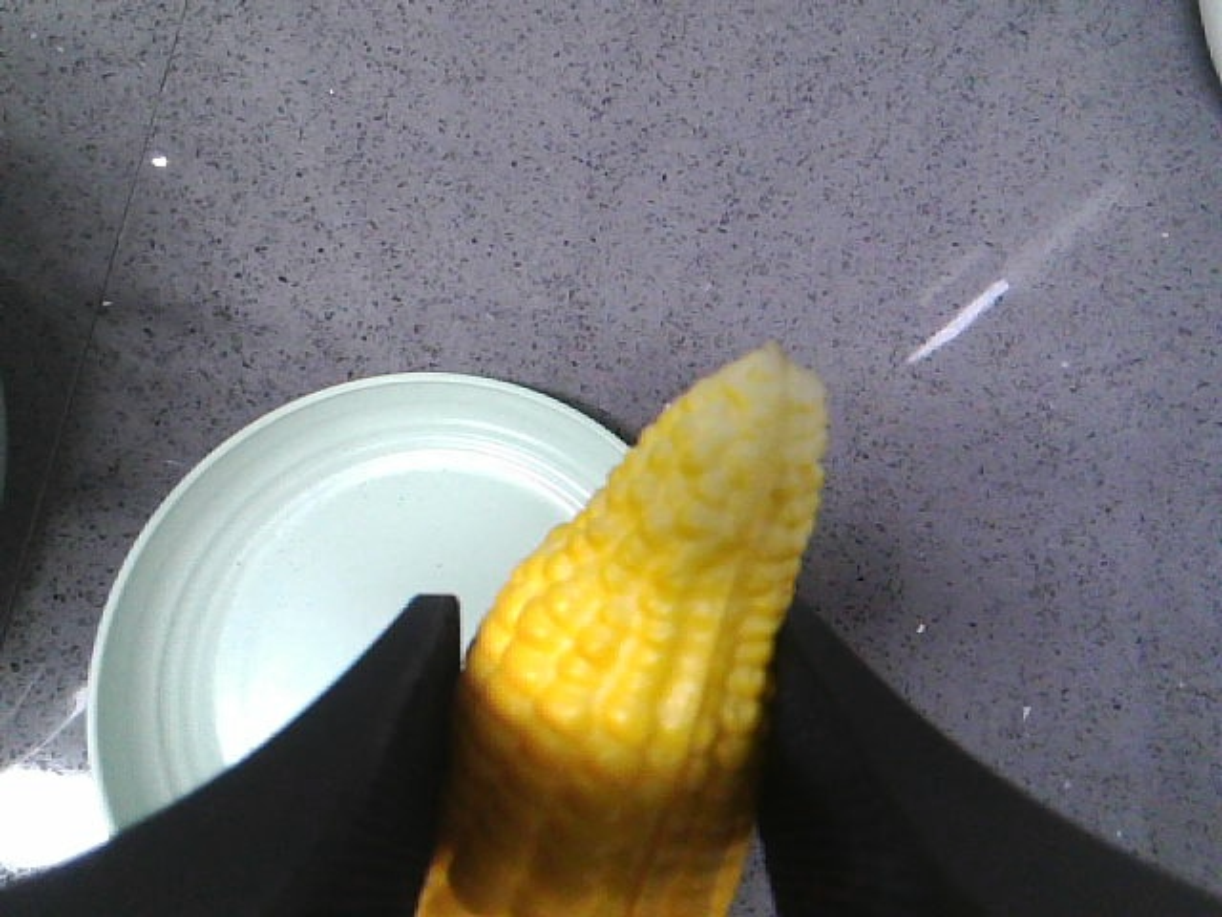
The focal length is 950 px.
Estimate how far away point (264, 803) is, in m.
0.072
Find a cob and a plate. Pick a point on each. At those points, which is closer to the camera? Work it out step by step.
Cob: pixel (613, 702), depth ≈ 9.4 cm
Plate: pixel (388, 488), depth ≈ 32.9 cm
Comparison: 9.4 < 32.9
Answer: cob
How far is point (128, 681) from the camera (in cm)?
29.7
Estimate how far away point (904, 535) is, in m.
0.358
